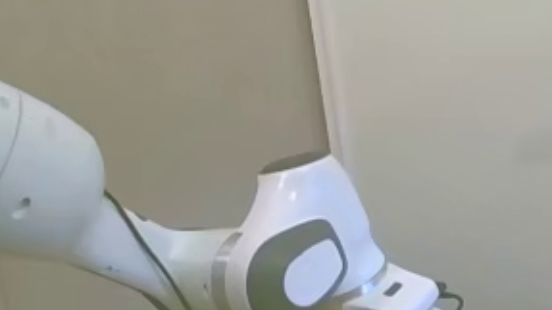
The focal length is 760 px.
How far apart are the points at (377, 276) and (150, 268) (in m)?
0.209
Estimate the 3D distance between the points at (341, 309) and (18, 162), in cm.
33.5
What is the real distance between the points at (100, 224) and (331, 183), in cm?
20.0
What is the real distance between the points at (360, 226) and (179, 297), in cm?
17.7
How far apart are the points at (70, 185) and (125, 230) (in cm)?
16.2
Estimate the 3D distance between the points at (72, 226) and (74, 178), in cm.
3.5
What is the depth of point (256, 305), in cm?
62.4
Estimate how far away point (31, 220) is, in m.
0.482
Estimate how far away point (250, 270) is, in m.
0.622
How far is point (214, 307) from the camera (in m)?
0.658
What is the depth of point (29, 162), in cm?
47.1
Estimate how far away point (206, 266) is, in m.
0.659
